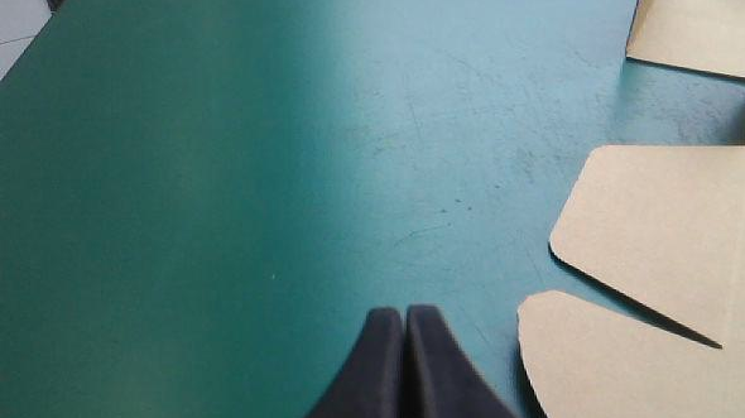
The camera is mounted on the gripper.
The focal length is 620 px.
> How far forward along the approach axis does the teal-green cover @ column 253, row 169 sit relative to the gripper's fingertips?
Still 0.319 metres.
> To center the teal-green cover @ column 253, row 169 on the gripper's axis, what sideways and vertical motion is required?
Move 0.102 metres to the left and 0.073 metres down.
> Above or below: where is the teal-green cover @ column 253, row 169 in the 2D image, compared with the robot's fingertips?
The teal-green cover @ column 253, row 169 appears above the robot's fingertips in the 2D image.
